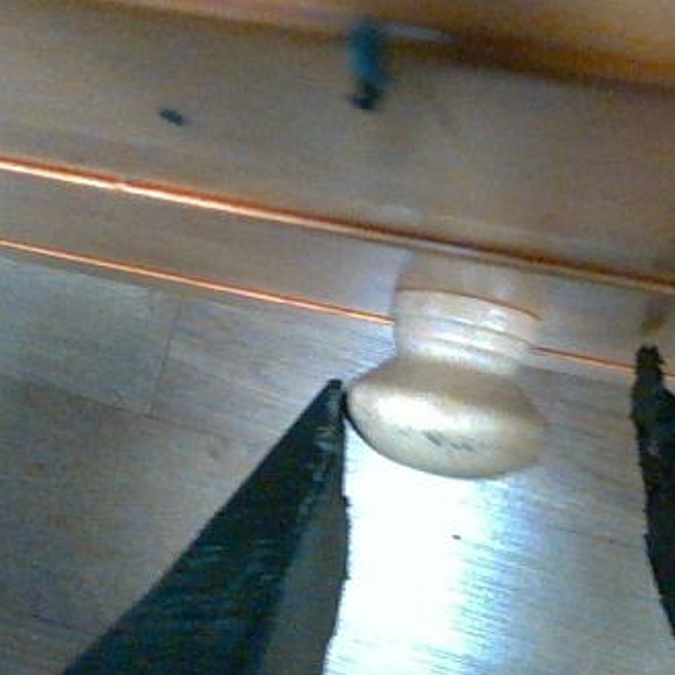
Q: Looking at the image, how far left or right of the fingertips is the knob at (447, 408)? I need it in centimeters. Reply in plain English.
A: For the knob at (447, 408): 0.4 cm to the left.
